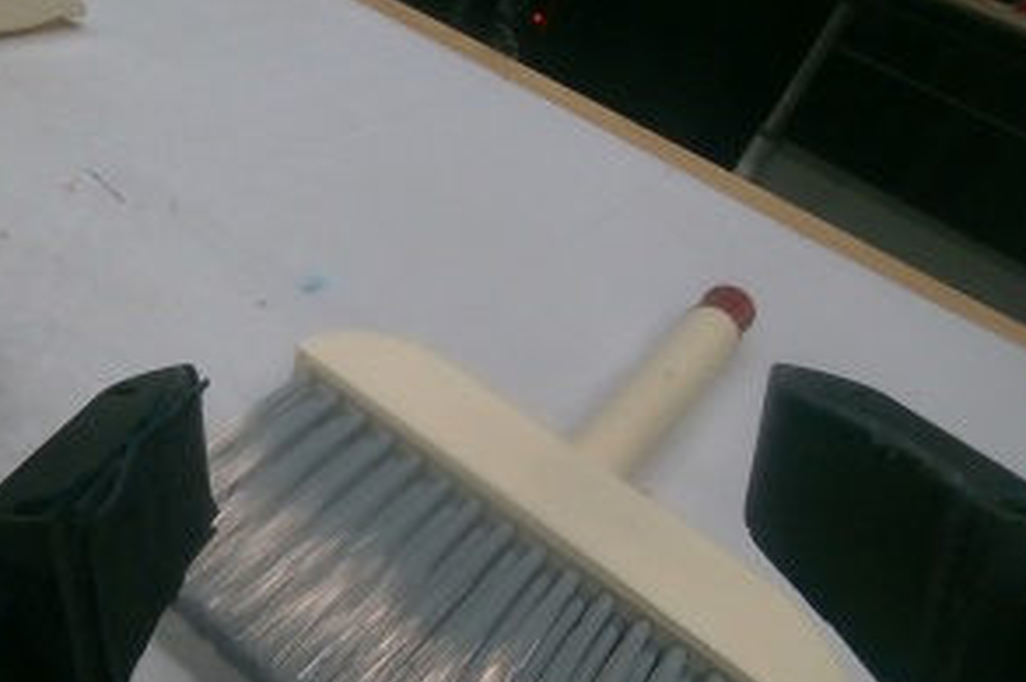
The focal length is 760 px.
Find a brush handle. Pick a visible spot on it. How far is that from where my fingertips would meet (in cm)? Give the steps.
Where the fingertips would meet: at (479, 432), depth ≈ 11.2 cm
Brush handle: at (618, 438), depth ≈ 22.2 cm
Ahead = object depth - fingertip depth = 22.2 - 11.2 = 11.0 cm
Right of the fingertips ≈ 4.9 cm
Down from the fingertips ≈ 0.8 cm
Distance = sqrt(ahead^2 + right^2 + down^2) = sqrt(11.0^2 + 4.9^2 + 0.8^2) = 12.1 cm
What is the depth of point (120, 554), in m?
0.074
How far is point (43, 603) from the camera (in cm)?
6.5
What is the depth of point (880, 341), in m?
0.355
